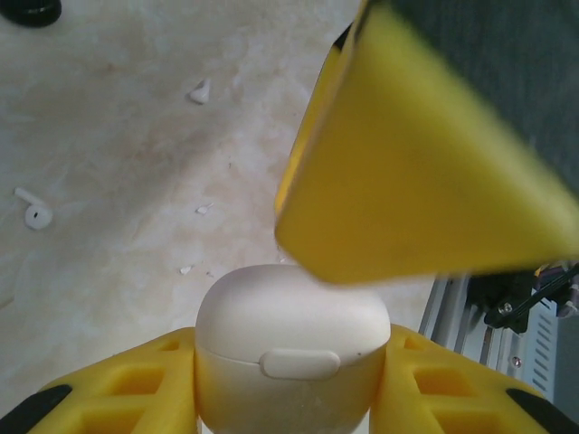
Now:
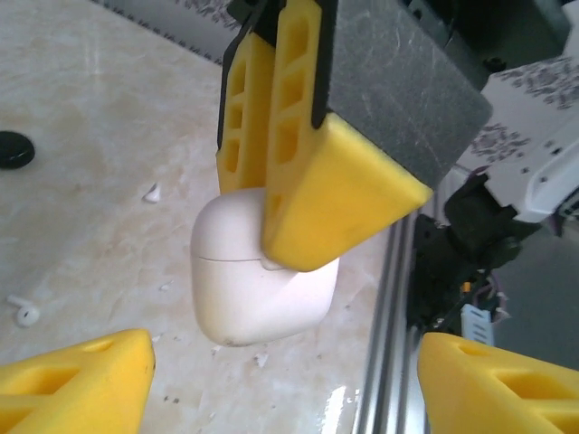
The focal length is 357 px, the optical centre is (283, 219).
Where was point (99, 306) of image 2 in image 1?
[122, 220]
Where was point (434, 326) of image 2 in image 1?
[500, 311]
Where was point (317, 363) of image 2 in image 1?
hidden
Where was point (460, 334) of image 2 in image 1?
[525, 324]
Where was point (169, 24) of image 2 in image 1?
out of view
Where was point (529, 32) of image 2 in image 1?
moved
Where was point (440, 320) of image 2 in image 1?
[507, 306]
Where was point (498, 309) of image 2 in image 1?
[568, 303]
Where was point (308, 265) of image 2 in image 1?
moved
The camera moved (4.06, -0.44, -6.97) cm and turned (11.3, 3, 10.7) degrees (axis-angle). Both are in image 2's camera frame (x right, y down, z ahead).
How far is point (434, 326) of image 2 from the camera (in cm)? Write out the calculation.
In image 1: (500, 311)
Lens distortion: small
Corrected for the turn = (500, 311) rotated by (-11.3, -3, -10.7) degrees = (508, 343)
Disparity in x = 508 - 434 = 74 px
Pixels from centre = 508 - 283 = 225 px
Depth = (focal length * move right - pixels from centre * move ahead) / disparity = (357 * 4.06 - 225 * (-6.97)) / 74 = (1449.42 - (-1568.25)) / 74 = 3017.67 / 74 = 40.8 cm
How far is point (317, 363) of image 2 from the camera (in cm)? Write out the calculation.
In image 1: hidden, so can't triangulate
Depth by eye: about 34.8 cm
